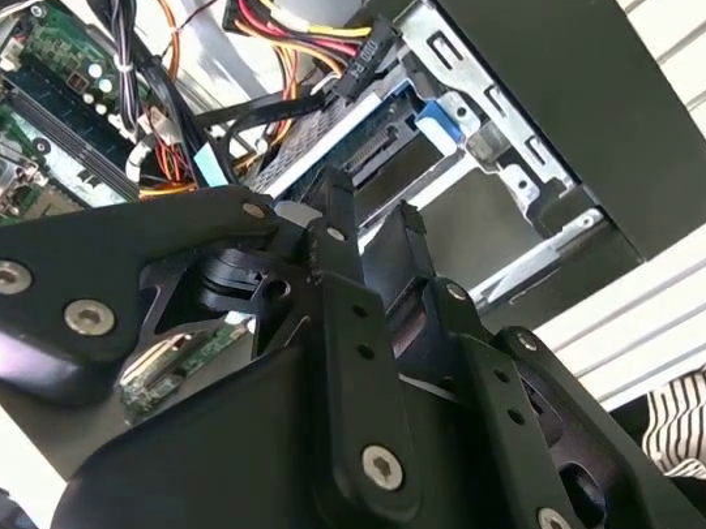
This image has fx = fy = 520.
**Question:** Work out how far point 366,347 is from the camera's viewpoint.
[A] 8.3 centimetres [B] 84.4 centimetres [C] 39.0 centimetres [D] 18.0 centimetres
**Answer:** [A]

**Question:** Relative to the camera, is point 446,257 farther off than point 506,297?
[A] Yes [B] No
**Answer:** [A]

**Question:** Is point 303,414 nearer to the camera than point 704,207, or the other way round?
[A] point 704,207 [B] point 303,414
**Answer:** [B]

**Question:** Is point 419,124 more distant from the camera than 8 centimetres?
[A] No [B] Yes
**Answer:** [B]

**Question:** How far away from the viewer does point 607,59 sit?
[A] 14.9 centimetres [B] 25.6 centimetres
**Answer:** [A]

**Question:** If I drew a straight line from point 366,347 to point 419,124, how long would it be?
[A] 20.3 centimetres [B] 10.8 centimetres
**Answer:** [B]

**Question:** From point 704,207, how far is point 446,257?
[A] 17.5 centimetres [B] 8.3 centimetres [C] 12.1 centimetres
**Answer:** [C]

